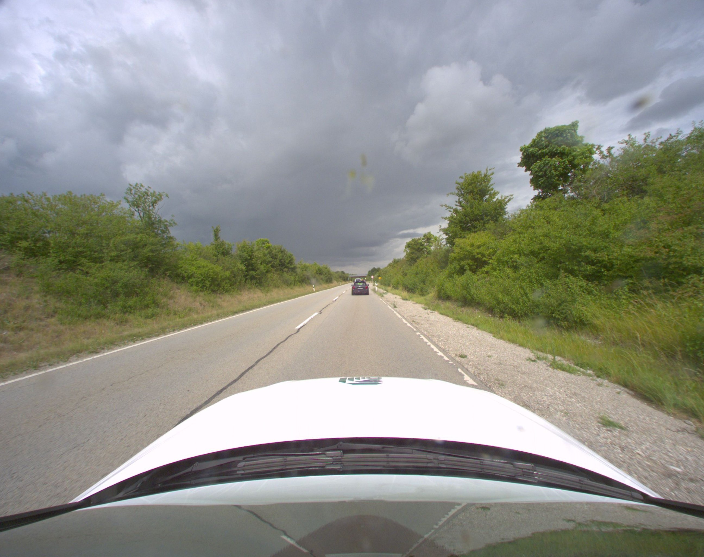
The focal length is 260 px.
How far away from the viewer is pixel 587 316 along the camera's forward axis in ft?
20.8

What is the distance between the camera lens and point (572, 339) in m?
6.17

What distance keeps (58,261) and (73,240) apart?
2.10 metres

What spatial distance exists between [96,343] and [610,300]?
1294 cm

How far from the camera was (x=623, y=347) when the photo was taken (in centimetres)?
522

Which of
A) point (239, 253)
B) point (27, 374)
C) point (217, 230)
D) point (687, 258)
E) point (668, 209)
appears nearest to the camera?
point (27, 374)

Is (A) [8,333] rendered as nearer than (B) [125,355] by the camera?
No

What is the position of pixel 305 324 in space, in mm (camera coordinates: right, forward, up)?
(-1807, 9216, -1647)

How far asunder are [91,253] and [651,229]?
1953cm

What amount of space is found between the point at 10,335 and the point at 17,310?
1.45m

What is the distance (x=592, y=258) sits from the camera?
7.26m

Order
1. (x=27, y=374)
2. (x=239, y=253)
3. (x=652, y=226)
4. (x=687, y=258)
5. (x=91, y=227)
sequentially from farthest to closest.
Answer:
(x=239, y=253), (x=91, y=227), (x=652, y=226), (x=687, y=258), (x=27, y=374)

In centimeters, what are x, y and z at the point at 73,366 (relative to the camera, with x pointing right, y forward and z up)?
(-532, 495, -166)

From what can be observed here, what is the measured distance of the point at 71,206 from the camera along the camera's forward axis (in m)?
13.4

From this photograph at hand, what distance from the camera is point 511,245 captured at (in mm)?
11865

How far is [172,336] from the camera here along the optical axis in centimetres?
762

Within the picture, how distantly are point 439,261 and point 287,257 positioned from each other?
2493cm

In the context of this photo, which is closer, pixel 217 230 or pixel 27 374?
pixel 27 374

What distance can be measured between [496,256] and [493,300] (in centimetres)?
292

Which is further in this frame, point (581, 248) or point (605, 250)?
point (581, 248)

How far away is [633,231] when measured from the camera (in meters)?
6.39

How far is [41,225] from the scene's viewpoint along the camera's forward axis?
10876mm

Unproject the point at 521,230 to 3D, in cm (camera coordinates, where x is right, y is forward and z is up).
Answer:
(773, 1237, 215)
